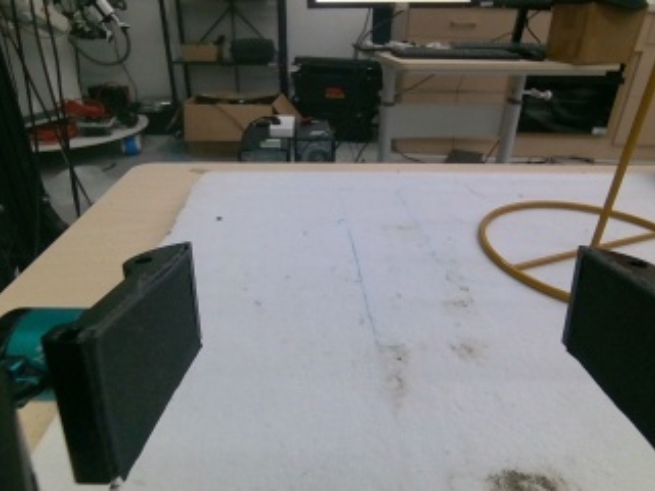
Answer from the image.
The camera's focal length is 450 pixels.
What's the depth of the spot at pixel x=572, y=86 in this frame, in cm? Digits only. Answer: 263.7
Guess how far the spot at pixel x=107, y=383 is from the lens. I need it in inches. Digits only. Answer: 2.5
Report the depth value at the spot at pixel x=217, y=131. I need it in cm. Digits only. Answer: 251.4
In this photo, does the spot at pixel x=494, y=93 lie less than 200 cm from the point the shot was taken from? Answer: no
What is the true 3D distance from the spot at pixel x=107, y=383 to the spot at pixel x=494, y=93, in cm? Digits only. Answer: 269.9
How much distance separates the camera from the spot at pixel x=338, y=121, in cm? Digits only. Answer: 272.3
